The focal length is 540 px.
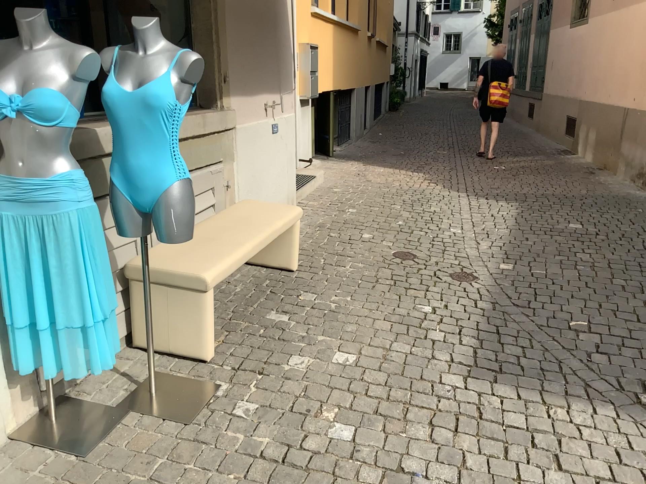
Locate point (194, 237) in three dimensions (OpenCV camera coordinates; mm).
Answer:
(-674, -29, 2934)

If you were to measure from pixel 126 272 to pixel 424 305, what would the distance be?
5.98 ft

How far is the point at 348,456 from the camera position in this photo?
6.83 feet

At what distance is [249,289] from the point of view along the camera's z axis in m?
3.49

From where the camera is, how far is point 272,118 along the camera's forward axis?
4.28m

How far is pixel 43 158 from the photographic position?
5.78 feet

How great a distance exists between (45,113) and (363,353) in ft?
6.11

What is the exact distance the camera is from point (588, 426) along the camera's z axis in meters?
2.33

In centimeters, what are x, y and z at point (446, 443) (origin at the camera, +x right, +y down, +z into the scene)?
(53, 82, 219)

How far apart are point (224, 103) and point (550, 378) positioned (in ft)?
8.28

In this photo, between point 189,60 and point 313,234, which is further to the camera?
point 313,234

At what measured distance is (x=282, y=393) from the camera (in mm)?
2453

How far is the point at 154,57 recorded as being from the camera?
191 centimetres

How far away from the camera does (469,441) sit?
2.21 meters

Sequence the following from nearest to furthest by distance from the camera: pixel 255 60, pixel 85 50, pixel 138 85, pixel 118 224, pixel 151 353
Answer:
pixel 85 50, pixel 138 85, pixel 118 224, pixel 151 353, pixel 255 60

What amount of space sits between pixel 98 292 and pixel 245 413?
822 millimetres

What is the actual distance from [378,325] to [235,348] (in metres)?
0.85

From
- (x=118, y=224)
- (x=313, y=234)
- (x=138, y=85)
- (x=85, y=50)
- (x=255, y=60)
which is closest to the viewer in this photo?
(x=85, y=50)

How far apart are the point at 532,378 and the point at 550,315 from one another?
0.81 m

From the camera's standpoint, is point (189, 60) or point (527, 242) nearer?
point (189, 60)

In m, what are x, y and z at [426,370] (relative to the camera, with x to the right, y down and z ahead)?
(0.55, 0.64, 2.69)

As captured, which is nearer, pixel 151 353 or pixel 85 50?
pixel 85 50

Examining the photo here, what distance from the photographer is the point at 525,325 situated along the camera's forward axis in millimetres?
3225
